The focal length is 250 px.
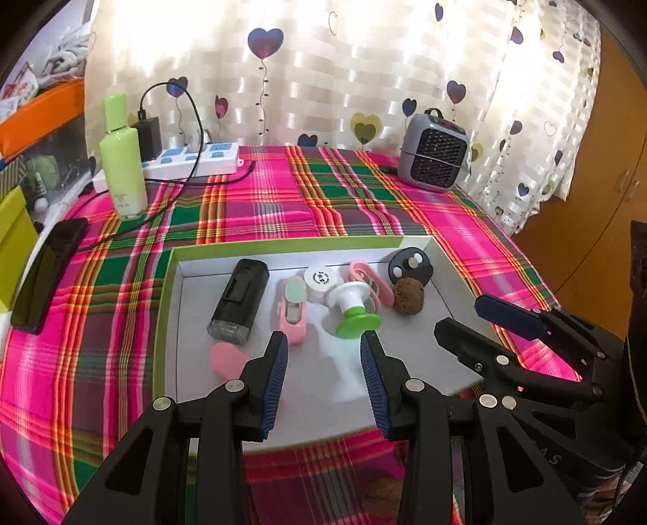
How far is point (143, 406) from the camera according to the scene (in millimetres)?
115

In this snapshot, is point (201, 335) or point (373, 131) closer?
point (201, 335)

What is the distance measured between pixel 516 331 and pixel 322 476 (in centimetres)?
15.7

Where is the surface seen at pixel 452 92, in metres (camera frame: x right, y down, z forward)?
(0.322, -0.455, 0.434)

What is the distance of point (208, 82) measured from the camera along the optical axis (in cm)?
32.3

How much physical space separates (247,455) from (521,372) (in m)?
0.153

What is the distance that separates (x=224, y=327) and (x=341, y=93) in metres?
0.485

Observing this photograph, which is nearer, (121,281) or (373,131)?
(121,281)

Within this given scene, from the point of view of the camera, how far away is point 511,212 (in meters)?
0.709

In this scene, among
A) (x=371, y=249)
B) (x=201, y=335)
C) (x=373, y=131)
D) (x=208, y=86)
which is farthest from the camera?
(x=373, y=131)

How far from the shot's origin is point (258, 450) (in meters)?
0.119

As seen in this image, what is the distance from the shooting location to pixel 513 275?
283mm

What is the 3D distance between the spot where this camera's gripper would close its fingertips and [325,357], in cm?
4.5

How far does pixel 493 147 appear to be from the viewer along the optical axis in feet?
1.695

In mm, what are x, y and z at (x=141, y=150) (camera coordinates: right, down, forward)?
(-272, -187, 263)

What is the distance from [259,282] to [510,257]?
370mm

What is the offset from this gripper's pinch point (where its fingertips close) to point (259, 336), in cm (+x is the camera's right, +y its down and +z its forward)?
(-4.5, 0.9, 4.0)

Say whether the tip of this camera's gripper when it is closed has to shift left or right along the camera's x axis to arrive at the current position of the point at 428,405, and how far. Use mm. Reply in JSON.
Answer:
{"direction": "right", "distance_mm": 33}

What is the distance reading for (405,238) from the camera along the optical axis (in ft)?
0.738

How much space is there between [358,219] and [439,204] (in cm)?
18.6

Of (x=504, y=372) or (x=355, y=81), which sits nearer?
(x=504, y=372)

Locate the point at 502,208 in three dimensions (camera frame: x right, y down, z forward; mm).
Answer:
(667, -245, 729)

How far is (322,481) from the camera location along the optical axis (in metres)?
0.111

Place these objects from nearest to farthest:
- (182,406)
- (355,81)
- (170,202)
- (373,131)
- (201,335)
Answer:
(182,406), (201,335), (170,202), (355,81), (373,131)

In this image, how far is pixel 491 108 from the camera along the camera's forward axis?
0.424 meters

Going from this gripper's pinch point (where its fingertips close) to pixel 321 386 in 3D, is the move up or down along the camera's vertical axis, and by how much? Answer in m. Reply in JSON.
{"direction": "down", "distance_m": 0.040}

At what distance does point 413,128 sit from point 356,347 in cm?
34.2
